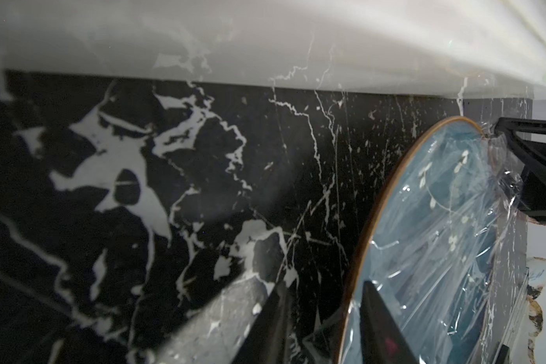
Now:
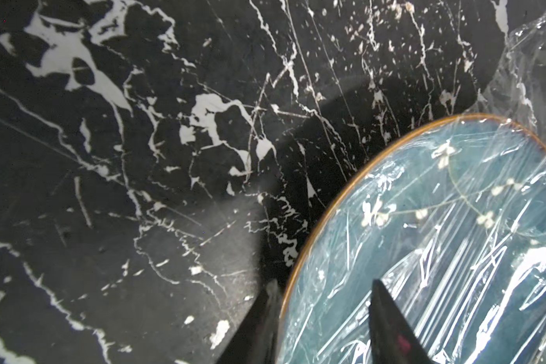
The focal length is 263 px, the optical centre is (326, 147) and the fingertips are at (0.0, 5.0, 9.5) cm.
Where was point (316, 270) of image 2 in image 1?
out of view
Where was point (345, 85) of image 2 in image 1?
[360, 214]
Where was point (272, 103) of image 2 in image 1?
[306, 230]
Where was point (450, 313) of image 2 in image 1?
out of view
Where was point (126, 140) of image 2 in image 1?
[151, 278]
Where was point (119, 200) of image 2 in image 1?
out of view
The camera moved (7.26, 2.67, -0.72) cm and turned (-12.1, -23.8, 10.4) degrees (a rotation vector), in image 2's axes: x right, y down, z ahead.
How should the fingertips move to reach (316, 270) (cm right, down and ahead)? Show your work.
Match in image 1: out of view, so can't triangulate
Depth by eye ≈ 13.2 cm
Right of the camera ≈ -0.5 cm
Down from the camera ≈ 5.8 cm
Offset = (right, down, depth) − fingertips = (-0.5, 5.8, 13.2) − (0.0, 5.0, 9.5) = (-0.5, 0.8, 3.7) cm
If I closed now, would that point be between the fingertips? no
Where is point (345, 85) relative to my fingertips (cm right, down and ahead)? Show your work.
Match in image 1: (360, 214)
Lens distortion: small
Without the rotation = (360, 214) rotated by (12.1, 23.8, -10.4) degrees = (490, 144)
Parallax in x = 490 − 345 = 145 px
Pixels from centre = 490 − 326 = 164 px
Depth = (focal length × move right − pixels from centre × move ahead) / parallax = (263 × 7.26 − 164 × (-0.72)) / 145 = (1909.38 − (-118.08)) / 145 = 2027.46 / 145 = 14.0 cm
Right of the camera ≈ 1.0 cm
Down from the camera ≈ -3.1 cm
Offset = (right, down, depth) − fingertips = (1.0, -3.1, 14.0) − (0.0, 5.0, 9.5) = (1.0, -8.1, 4.5) cm
If I closed now, would that point be between the fingertips? no
